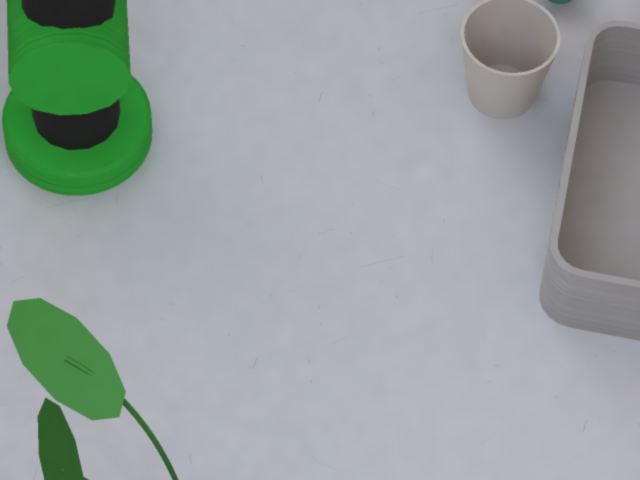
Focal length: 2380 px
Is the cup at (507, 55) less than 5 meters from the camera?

yep

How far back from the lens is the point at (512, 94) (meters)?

2.11 meters, roughly.

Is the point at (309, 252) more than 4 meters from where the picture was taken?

nope

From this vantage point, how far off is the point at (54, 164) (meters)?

It's 2.08 meters away.

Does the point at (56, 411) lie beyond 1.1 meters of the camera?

yep

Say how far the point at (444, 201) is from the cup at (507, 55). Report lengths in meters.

Just about 0.16 meters.

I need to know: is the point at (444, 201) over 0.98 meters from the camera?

yep

